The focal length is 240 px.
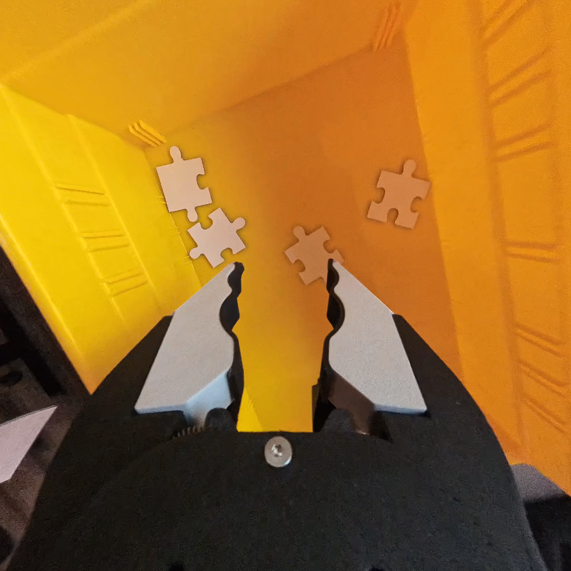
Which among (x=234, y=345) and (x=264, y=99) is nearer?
(x=234, y=345)

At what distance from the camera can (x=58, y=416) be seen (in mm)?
1198

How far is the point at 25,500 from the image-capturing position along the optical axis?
4.511 feet

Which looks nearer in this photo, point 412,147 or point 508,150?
point 508,150

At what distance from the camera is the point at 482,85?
4.24 inches

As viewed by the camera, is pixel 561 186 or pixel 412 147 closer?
pixel 561 186

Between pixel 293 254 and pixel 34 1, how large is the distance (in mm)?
152

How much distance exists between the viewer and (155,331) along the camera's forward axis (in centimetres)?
8.6

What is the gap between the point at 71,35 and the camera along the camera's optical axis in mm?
90

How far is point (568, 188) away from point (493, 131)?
0.041 metres

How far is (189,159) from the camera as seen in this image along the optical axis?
16.9 centimetres

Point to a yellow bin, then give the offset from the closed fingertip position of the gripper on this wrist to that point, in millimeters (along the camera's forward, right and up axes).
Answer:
[92,216], offset (-32, -97, 21)

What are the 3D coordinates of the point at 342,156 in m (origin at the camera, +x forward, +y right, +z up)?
(0.162, 0.039, 0.087)

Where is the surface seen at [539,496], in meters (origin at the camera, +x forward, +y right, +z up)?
(0.227, 0.241, -0.199)

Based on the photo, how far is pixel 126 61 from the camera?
10.7 centimetres

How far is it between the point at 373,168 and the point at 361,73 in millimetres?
56

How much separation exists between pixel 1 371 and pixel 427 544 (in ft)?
5.820

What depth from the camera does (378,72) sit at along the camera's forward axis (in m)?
0.148
